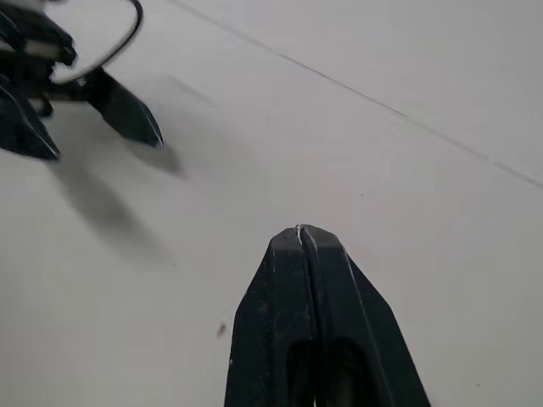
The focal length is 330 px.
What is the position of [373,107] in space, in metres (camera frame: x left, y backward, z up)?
(-0.094, -0.309, 0.092)

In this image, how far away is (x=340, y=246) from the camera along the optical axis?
0.078m

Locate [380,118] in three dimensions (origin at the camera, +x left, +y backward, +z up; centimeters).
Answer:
(-9.7, -29.8, 7.8)

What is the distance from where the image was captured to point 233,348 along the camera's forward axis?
0.191 ft

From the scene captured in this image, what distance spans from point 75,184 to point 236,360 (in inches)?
9.53

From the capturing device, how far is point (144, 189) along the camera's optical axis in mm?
244

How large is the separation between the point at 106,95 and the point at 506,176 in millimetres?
309

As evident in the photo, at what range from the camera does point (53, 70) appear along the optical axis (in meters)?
0.218

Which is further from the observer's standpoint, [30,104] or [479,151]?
[479,151]

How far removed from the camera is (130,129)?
0.250m

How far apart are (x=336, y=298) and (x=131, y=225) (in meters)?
0.193

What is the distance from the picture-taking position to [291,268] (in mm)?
71

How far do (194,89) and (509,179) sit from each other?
28.4cm

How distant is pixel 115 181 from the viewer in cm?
24.9

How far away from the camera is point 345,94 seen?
0.325 meters

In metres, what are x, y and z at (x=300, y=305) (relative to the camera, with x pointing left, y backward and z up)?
(-0.005, -0.063, -0.019)

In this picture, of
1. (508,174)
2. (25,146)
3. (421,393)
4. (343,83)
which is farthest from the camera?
(343,83)

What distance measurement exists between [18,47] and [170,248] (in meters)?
0.148

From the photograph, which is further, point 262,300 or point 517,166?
point 517,166

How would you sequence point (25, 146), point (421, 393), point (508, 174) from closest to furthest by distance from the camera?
point (421, 393) → point (25, 146) → point (508, 174)

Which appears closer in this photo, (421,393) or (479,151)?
(421,393)

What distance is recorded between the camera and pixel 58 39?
8.22 inches
